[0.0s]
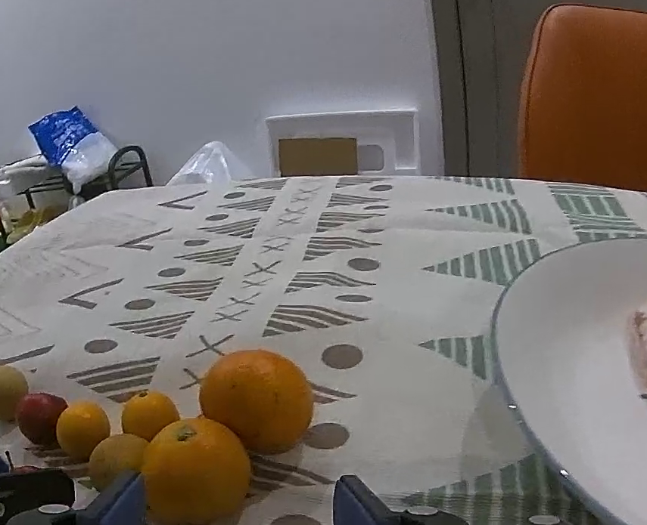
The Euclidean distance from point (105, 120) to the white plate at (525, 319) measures 75.0 inches.
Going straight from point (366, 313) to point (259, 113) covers 60.3 inches.
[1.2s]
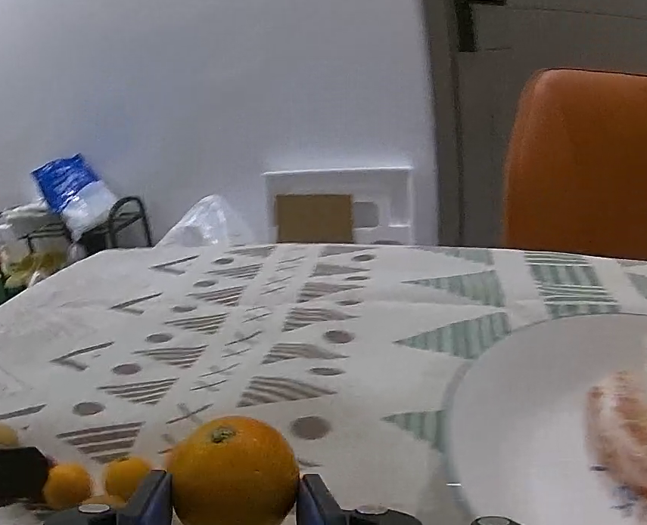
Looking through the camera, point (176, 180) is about 72.7 inches away.
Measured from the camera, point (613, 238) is 25.2 inches away.
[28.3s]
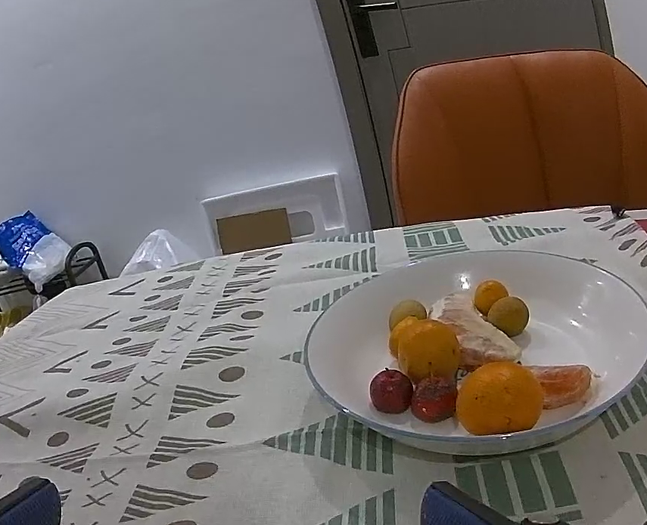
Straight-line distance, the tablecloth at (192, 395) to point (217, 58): 60.6 inches.
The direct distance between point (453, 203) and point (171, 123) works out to 50.6 inches.
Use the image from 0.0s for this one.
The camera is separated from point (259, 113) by 67.4 inches.
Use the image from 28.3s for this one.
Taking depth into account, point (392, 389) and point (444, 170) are 20.4 inches apart.
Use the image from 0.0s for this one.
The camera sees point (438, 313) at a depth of 10.8 inches.
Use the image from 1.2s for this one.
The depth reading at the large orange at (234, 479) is 4.7 inches.
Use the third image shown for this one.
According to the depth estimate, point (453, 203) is 29.7 inches from the camera.
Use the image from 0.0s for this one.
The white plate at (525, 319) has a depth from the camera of 8.6 inches.
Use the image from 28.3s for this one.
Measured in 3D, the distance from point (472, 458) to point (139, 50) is 69.9 inches.
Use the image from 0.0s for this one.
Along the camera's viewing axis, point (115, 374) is 10.0 inches out.
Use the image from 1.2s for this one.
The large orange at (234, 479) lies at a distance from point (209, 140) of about 68.7 inches.
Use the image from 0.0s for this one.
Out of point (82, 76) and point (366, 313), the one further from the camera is point (82, 76).
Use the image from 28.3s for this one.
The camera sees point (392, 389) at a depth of 11.7 inches.
